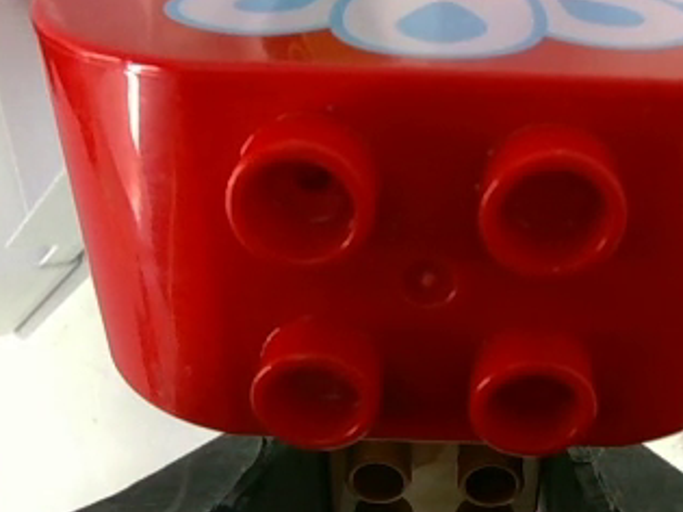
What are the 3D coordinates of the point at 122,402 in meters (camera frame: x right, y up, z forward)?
(-0.098, -0.067, 0.404)

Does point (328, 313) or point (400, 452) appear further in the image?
point (400, 452)

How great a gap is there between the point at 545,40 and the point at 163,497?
5.8 centimetres

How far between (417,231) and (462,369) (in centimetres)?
1.3

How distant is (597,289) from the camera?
2.62 inches

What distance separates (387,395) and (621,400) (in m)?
0.020

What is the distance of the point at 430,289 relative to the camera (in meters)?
0.067

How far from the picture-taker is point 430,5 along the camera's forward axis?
71mm

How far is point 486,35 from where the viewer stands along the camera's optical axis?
0.064 m

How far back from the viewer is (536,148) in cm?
5.7

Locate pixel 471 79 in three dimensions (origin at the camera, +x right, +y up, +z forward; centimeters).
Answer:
(0.9, 1.2, 5.7)

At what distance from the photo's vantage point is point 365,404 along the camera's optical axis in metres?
0.067

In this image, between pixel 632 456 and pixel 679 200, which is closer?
pixel 679 200

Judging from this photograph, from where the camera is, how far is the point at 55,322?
0.461 meters

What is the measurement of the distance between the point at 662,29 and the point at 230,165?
3.6 centimetres

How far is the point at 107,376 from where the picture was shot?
1.360ft

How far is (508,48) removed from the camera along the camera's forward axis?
6.1 cm

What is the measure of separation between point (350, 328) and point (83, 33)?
3.0 centimetres

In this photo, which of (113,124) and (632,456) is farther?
(632,456)

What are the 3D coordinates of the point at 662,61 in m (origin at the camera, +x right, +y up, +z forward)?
(0.023, 0.014, 0.060)

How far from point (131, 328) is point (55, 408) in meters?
0.436
